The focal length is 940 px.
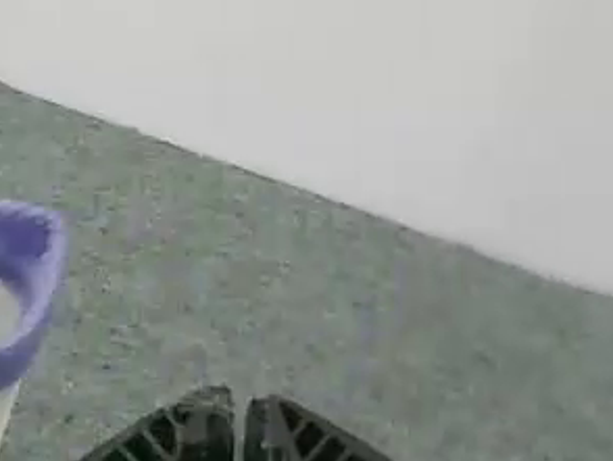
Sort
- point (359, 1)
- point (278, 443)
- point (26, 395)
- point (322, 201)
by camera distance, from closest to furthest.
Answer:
point (278, 443) < point (26, 395) < point (359, 1) < point (322, 201)

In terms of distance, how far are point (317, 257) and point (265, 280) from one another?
0.039 metres

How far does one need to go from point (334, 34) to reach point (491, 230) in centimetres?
14.4

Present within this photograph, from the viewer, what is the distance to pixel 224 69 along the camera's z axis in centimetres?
54.5

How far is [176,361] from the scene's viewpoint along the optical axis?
422mm

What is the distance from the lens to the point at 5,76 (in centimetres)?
59.1

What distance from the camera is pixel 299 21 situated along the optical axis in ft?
1.697

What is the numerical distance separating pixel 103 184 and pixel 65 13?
0.111m

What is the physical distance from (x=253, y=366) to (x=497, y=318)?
0.145m

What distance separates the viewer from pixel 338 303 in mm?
482

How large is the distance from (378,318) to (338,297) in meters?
0.024

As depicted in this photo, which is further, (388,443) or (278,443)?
(388,443)

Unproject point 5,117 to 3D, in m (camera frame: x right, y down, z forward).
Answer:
(-0.179, -0.067, 0.560)

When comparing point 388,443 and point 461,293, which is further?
point 461,293

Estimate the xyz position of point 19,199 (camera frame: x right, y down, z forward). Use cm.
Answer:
(-15.1, -1.7, 49.7)

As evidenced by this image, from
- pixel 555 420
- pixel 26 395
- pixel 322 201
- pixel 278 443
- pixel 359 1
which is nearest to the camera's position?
pixel 278 443

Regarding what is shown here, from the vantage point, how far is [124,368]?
0.412 meters

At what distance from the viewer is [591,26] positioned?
0.473m

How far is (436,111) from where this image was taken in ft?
1.701

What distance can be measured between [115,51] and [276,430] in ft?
1.544

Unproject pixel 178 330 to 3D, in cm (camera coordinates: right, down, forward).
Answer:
(-6.0, 4.7, 43.9)

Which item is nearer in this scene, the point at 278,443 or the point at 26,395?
the point at 278,443

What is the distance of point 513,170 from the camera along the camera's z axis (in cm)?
52.1
